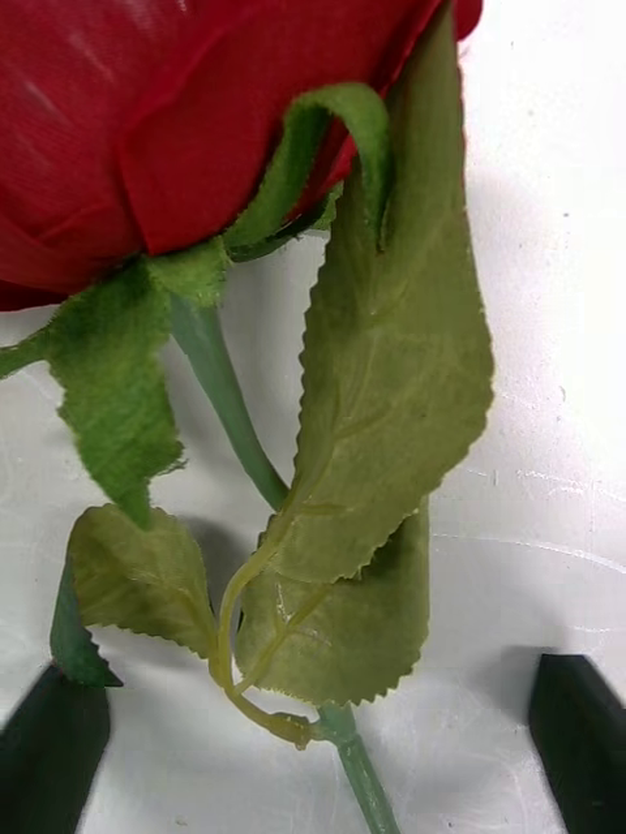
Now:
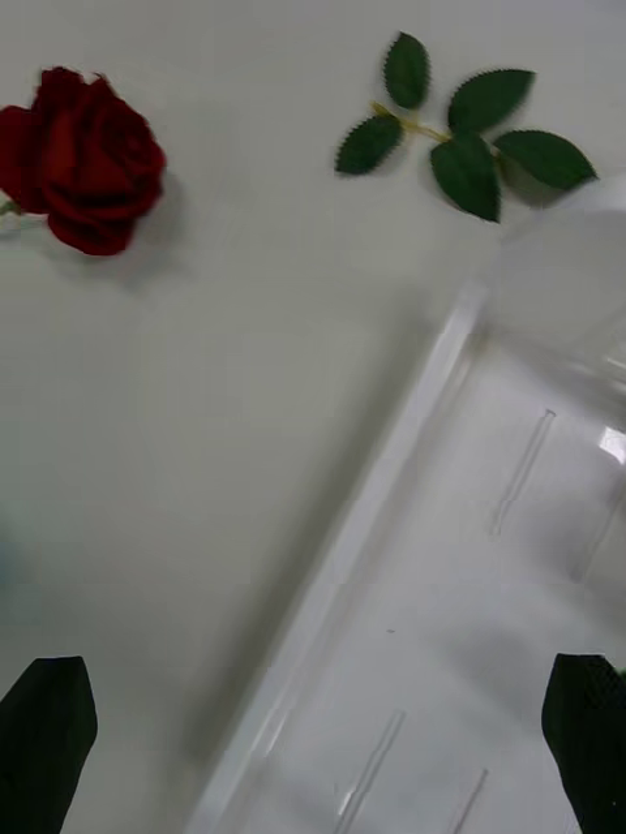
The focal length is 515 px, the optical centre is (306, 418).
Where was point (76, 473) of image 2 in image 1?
out of view
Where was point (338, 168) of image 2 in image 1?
out of view
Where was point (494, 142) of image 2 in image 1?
out of view
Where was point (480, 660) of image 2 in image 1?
out of view
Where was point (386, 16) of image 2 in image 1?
out of view
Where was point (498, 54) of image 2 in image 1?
out of view
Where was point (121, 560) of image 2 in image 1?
out of view
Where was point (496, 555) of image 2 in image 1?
out of view
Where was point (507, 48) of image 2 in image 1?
out of view
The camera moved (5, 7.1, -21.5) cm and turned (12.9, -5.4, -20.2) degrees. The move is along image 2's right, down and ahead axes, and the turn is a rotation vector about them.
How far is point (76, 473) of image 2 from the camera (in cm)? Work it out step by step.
Same point in image 1: out of view, so can't triangulate
Estimated depth ≈ 30.9 cm
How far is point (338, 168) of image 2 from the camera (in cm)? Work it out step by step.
Same point in image 1: out of view, so can't triangulate
Estimated depth ≈ 31.0 cm
